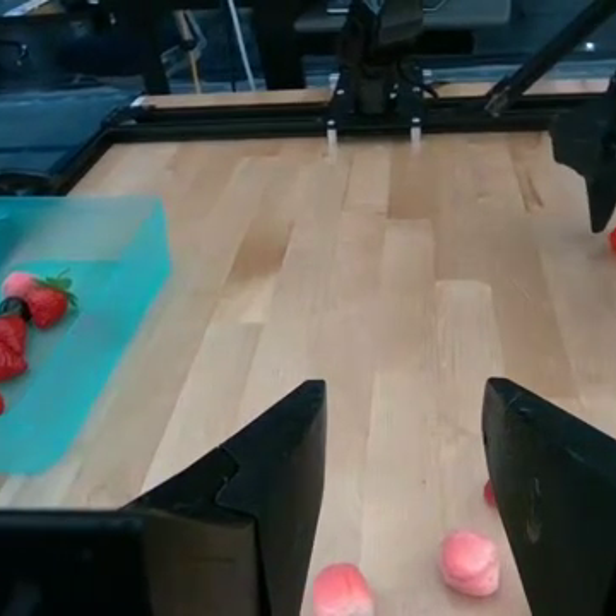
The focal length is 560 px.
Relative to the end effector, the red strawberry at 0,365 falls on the left.
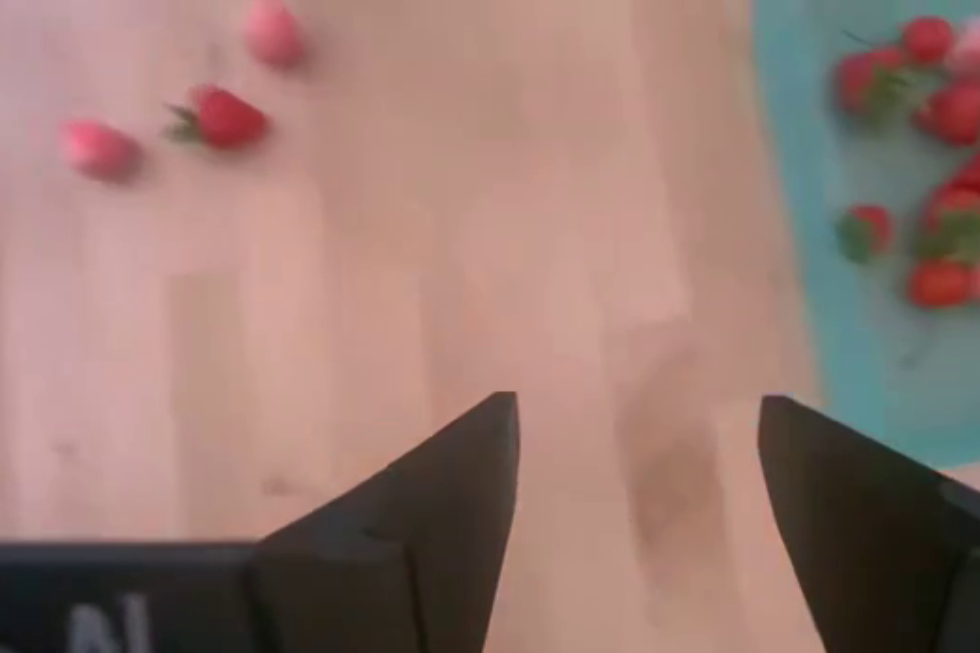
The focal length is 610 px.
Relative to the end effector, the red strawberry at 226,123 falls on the left.
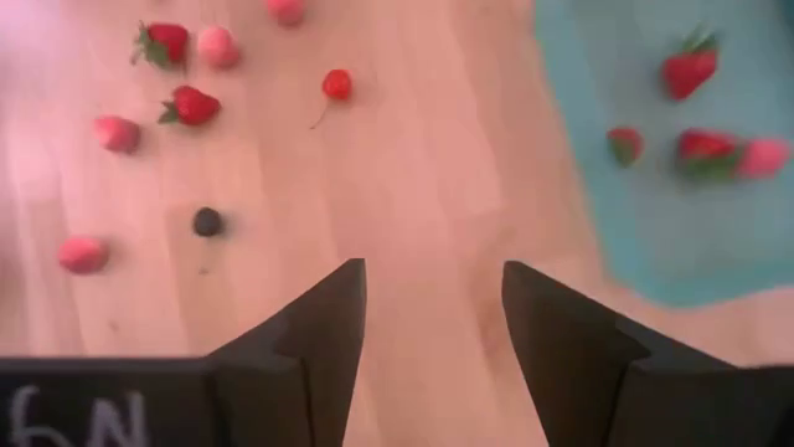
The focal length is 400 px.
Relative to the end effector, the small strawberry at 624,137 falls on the right.
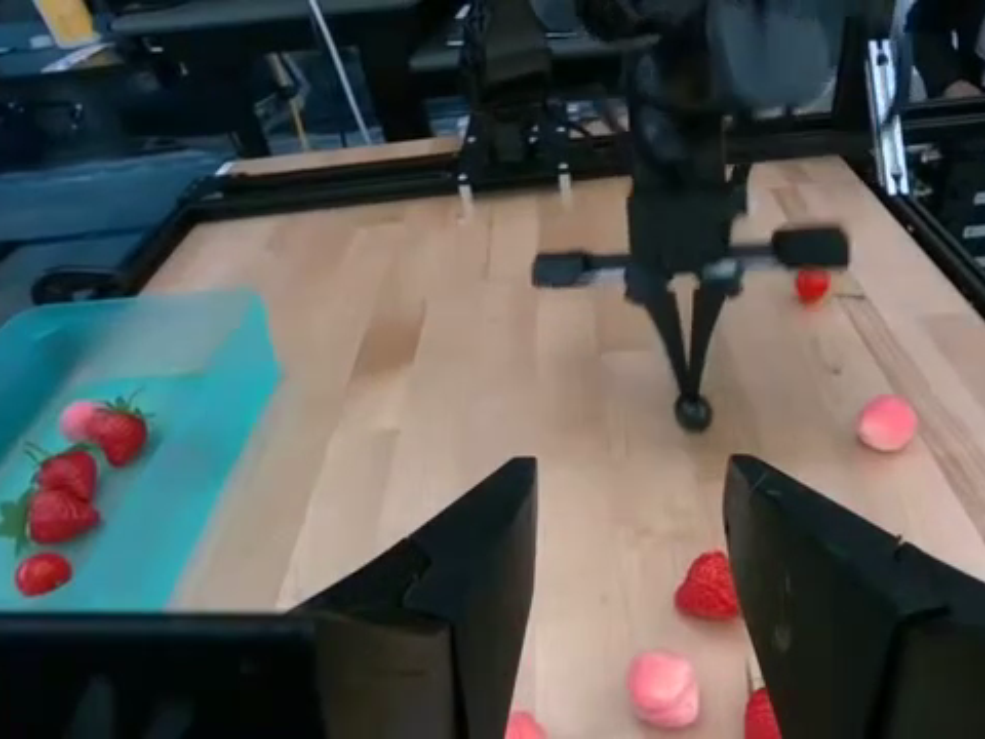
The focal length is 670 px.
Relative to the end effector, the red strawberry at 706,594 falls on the right.
